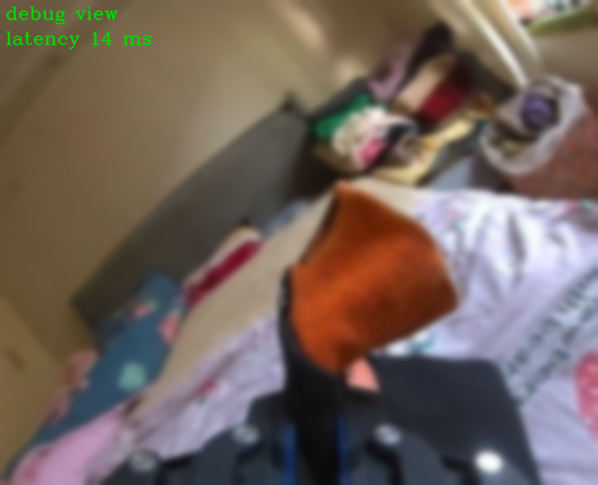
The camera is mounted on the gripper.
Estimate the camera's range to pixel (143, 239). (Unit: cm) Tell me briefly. Estimated at 203.9 cm.
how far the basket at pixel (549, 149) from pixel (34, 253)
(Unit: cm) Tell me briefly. My estimate is 336.2 cm.
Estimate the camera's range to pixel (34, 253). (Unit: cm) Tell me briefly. It's 212.0 cm away.
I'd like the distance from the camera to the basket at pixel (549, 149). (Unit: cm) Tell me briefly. Roughly 92.7 cm.
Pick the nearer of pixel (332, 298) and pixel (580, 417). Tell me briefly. Pixel (332, 298), I think.
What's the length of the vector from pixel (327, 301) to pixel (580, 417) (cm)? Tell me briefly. It's about 22.2 cm.
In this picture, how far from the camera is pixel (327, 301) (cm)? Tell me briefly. Looks like 9.4 cm.
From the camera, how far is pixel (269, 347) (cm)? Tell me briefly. Roughly 61.3 cm.
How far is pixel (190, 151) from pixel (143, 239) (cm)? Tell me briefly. My estimate is 67.1 cm.
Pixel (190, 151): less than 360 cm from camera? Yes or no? yes
